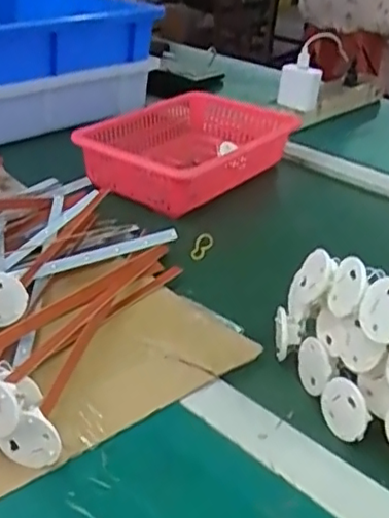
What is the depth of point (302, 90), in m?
0.85
